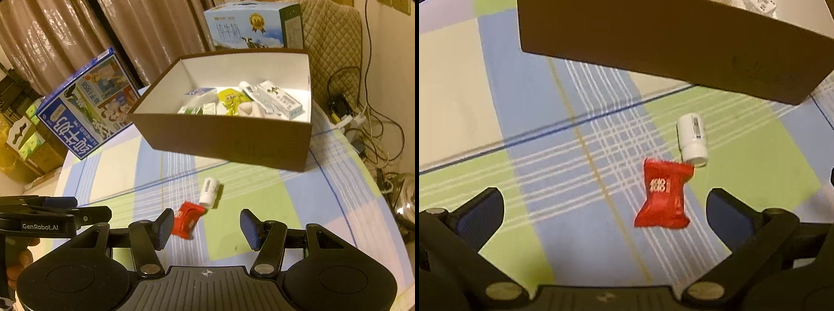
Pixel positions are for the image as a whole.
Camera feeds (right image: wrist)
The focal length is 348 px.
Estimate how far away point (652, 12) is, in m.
0.297
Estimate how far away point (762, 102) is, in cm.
38.9
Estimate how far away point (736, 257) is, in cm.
7.4
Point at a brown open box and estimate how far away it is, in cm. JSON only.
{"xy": [678, 37], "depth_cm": 32.1}
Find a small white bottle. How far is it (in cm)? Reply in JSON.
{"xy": [691, 136], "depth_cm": 32.5}
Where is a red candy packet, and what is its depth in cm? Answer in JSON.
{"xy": [664, 199], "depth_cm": 29.6}
